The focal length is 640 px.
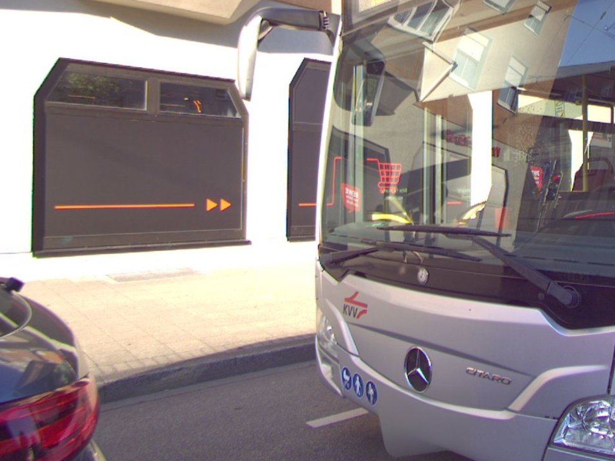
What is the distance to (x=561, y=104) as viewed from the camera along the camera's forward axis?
3.34 meters

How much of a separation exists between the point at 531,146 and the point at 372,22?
1.18 metres

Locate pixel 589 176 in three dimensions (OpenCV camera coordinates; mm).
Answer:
(2417, -433, 5226)

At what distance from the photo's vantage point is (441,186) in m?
4.59

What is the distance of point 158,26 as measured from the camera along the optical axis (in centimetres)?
937

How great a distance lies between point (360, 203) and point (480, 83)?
4.35ft

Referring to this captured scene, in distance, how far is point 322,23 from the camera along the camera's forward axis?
404cm

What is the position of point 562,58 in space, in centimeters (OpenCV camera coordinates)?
(111, -72, 265)

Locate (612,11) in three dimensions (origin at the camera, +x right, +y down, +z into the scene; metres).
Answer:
(1.25, -0.86, 2.44)

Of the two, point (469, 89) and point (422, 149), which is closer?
point (469, 89)

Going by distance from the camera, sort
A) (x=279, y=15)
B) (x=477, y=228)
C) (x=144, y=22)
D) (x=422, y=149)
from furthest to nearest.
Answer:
1. (x=144, y=22)
2. (x=422, y=149)
3. (x=279, y=15)
4. (x=477, y=228)

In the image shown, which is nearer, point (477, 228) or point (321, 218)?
point (477, 228)

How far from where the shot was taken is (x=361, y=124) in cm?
415

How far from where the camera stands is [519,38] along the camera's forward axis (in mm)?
2866

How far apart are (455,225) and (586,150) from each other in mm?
1972

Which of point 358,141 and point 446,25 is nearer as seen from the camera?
point 446,25

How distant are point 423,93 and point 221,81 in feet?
22.8

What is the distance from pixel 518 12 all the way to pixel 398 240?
1217 millimetres

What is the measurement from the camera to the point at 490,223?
315cm

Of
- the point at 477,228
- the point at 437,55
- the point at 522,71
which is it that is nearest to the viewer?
the point at 522,71

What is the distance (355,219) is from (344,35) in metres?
1.12

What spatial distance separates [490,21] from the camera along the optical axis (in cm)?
304

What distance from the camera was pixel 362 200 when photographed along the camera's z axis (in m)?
4.25
